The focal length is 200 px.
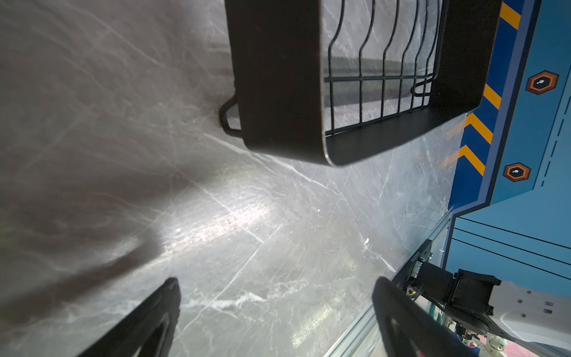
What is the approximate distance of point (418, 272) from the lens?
423 millimetres

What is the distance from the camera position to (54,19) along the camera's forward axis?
71 millimetres

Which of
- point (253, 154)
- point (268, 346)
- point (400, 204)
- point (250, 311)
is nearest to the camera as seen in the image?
point (253, 154)

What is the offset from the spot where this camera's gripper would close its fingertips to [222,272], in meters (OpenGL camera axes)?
(-0.039, -0.011, -0.041)

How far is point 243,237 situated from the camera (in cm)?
14.2

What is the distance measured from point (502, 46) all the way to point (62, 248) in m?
0.811

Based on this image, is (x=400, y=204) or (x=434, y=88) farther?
(x=400, y=204)

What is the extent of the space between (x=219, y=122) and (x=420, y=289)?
50.9 cm

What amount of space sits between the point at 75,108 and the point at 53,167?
0.92 inches

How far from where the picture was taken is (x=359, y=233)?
0.838 feet

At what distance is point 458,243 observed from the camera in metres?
0.631

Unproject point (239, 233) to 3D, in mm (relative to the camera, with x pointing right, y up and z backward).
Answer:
(-28, -38, -139)

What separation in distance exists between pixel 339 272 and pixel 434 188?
0.353m

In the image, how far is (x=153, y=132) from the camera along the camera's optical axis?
9.7 centimetres

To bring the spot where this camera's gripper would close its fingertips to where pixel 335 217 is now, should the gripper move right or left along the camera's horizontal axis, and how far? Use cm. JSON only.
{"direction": "right", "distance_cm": 6.0}

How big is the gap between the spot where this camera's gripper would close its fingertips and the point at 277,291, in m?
0.093

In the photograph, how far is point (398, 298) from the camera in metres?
0.081

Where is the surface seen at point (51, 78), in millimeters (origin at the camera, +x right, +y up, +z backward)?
(-84, 34, -73)

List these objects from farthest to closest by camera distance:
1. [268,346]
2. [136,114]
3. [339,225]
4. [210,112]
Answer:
[339,225] → [268,346] → [210,112] → [136,114]

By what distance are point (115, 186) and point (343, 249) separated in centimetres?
22.4

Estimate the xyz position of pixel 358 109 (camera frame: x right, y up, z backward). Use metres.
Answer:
(0.080, 0.062, -0.199)

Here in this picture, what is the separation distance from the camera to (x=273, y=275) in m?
0.170

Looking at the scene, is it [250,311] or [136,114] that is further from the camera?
[250,311]

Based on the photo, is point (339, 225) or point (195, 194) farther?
point (339, 225)

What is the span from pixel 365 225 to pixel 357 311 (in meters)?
0.136

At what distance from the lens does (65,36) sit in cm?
7.4

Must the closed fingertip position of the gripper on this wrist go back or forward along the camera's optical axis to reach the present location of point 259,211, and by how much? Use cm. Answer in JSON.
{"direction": "forward", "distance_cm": 5.1}
